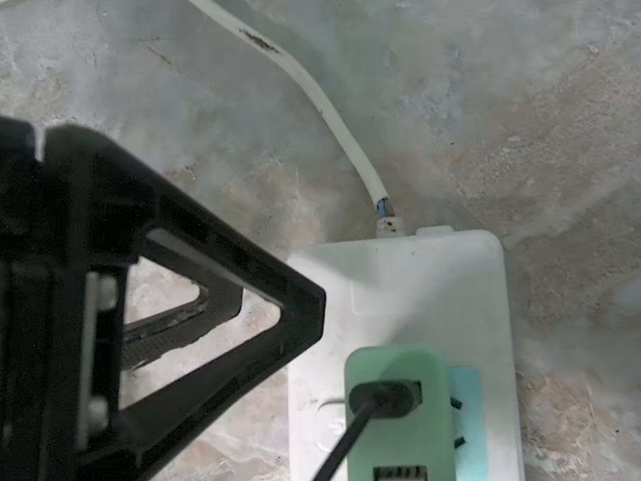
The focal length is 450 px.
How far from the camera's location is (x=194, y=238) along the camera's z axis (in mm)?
102

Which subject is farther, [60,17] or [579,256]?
[60,17]

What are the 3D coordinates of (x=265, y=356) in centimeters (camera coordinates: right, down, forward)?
(-1.4, 2.9, 11.9)

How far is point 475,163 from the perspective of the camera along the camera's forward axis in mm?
193

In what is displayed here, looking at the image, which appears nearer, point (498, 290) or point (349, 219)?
point (498, 290)

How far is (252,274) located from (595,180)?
14.7cm

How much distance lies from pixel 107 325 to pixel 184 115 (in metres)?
0.16

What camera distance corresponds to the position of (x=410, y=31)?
215 millimetres

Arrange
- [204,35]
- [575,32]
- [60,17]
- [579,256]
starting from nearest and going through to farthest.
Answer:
[579,256] → [575,32] → [204,35] → [60,17]

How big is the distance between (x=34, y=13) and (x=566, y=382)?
1.023ft

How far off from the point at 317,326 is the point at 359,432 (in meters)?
0.04

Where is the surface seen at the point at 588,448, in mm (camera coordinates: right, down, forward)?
(100, 72, 158)

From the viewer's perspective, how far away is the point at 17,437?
0.225 ft

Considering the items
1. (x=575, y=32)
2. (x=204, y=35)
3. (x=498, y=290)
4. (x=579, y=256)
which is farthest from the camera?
(x=204, y=35)

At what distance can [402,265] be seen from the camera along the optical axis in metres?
0.16

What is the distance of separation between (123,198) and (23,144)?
17mm

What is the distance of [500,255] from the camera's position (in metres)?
0.15

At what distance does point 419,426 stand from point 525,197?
0.388 feet

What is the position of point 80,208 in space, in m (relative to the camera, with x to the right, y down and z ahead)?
(-0.038, -0.004, 0.076)

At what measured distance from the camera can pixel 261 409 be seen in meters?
0.19

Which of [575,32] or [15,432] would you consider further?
[575,32]

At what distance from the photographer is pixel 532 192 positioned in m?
0.18

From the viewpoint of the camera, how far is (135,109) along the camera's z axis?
0.24 meters
